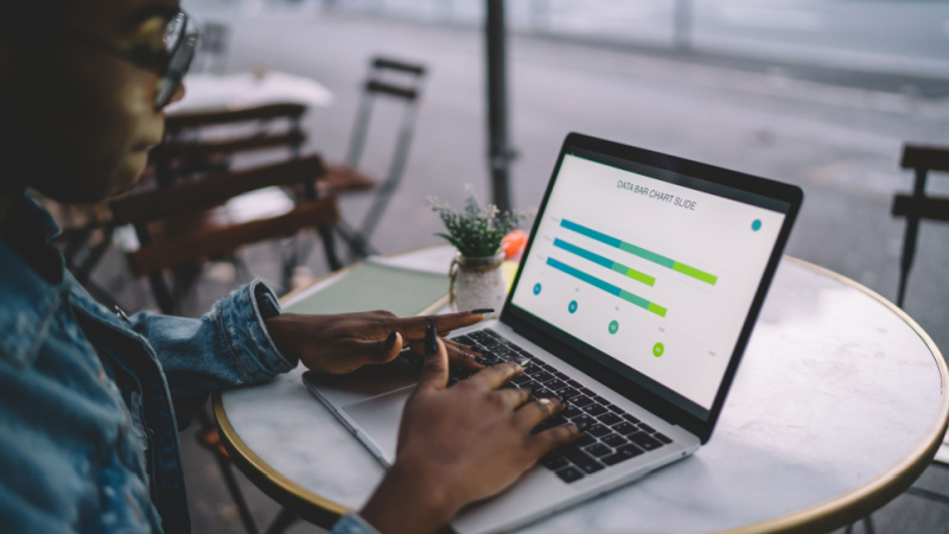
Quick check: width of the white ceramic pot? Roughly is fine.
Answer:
about 62 millimeters
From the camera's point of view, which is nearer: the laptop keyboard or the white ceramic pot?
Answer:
the laptop keyboard
